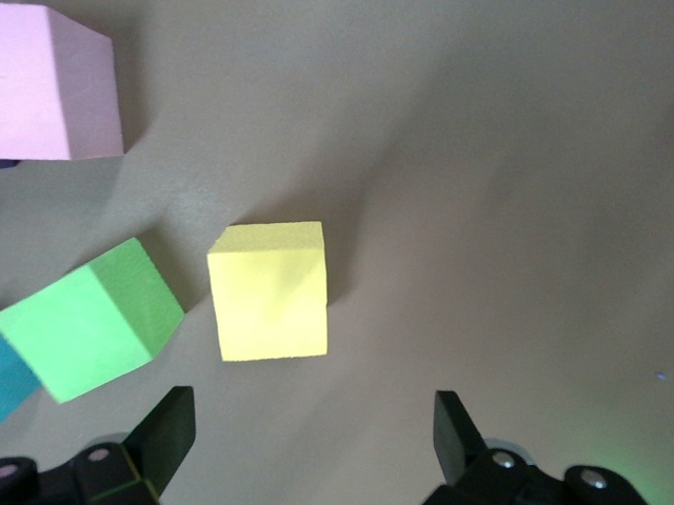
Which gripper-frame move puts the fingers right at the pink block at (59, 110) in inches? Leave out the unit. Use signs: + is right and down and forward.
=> -4.6, -5.0, 1.1
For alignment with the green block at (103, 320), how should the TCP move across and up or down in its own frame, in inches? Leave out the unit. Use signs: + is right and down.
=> -4.5, -1.0
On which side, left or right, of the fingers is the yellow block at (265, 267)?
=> left
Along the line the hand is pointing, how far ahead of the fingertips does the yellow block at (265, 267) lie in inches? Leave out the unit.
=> 2.0
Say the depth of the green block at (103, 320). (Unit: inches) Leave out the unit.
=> 8.3
